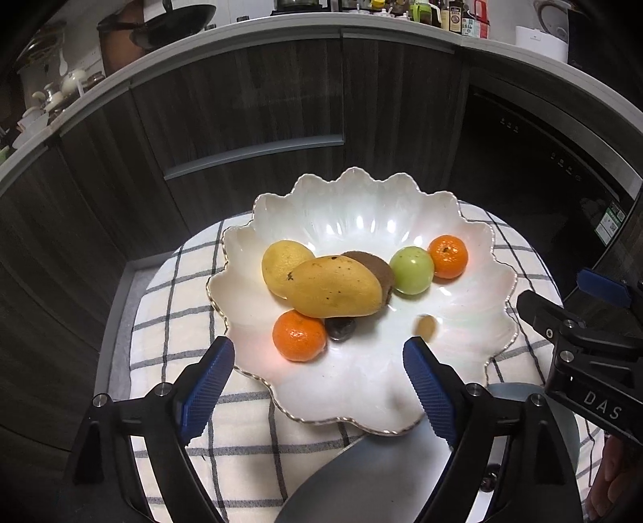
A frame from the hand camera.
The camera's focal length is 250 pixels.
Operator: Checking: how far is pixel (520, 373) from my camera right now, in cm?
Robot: The photo places pixel (520, 373) at a depth of 18.7 centimetres.
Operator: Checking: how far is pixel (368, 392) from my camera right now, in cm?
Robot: The photo places pixel (368, 392) at a depth of 18.6 centimetres.
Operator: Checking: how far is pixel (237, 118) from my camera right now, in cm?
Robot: The photo places pixel (237, 118) at a depth of 57.5 centimetres.
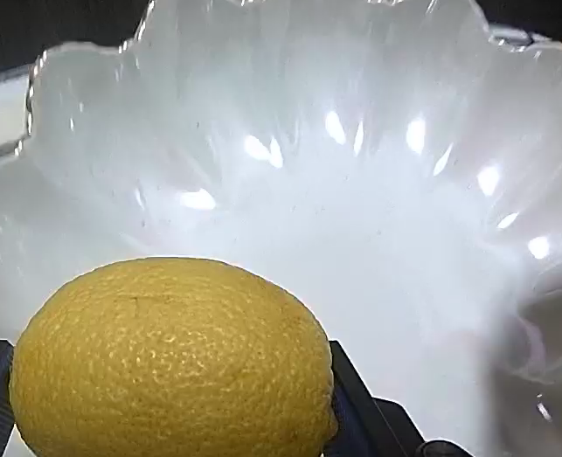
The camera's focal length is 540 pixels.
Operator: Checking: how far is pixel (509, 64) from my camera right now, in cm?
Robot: The photo places pixel (509, 64) at a depth of 22.8 centimetres.
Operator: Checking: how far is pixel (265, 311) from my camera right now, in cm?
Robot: The photo places pixel (265, 311) at a depth of 8.7 centimetres.
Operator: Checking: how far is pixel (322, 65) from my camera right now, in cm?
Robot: The photo places pixel (322, 65) at a depth of 23.9 centimetres.
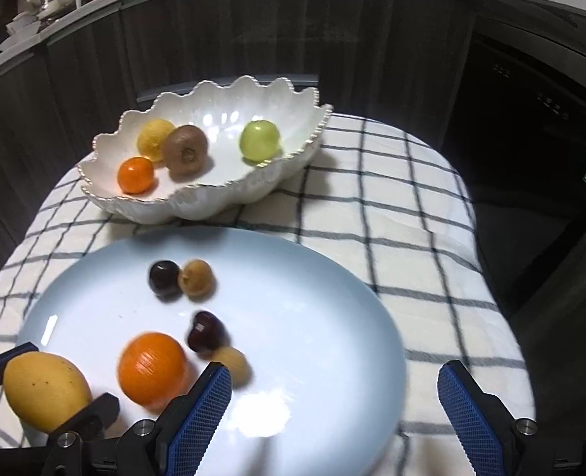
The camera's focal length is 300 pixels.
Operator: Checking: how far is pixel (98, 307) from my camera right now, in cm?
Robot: The photo places pixel (98, 307) at a depth of 22.2 centimetres.
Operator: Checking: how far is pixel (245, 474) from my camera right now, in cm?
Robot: The photo places pixel (245, 474) at a depth of 13.4 centimetres.
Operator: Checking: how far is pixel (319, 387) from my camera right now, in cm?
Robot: The photo places pixel (319, 387) at a depth of 17.3 centimetres.
